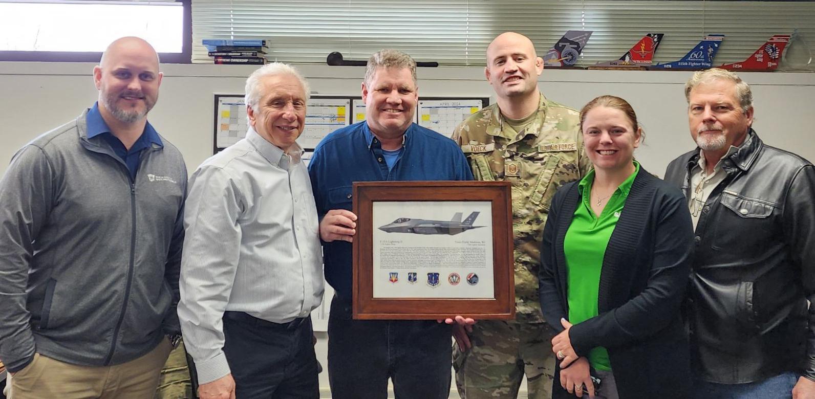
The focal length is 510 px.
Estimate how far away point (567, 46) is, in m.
3.799
